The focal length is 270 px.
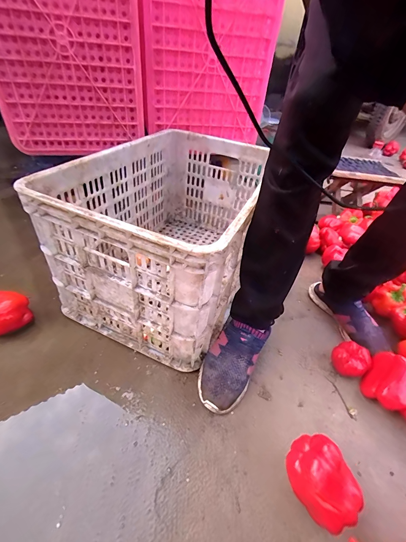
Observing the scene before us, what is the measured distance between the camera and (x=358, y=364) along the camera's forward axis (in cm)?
50.8

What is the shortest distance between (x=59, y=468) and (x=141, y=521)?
14.1 cm

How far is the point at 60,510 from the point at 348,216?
1102 mm

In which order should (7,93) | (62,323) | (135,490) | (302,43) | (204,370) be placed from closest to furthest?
(135,490) → (204,370) → (62,323) → (7,93) → (302,43)

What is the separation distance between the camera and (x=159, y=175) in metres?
0.786

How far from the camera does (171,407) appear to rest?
463mm

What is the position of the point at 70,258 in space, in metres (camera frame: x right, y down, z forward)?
(-0.226, -0.021, 0.462)

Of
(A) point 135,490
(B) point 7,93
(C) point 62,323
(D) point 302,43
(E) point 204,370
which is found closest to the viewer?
(A) point 135,490

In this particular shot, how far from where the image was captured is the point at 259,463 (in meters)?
0.411

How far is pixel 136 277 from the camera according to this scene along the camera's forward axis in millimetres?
415

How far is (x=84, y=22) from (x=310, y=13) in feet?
1.919

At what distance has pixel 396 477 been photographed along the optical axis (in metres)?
0.418

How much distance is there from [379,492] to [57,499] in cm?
46.0

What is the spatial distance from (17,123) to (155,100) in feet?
1.177

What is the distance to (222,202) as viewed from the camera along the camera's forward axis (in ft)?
2.715

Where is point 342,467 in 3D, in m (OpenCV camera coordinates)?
(0.181, 0.254, 0.349)

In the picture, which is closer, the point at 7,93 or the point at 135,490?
the point at 135,490

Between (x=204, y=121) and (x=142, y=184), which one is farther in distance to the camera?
(x=204, y=121)

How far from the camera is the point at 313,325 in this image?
2.088ft

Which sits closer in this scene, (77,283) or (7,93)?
(77,283)

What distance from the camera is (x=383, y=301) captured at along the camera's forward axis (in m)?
0.642

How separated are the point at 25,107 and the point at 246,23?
607mm

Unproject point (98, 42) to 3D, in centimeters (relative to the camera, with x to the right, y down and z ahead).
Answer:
(-24.7, -53.9, 63.7)
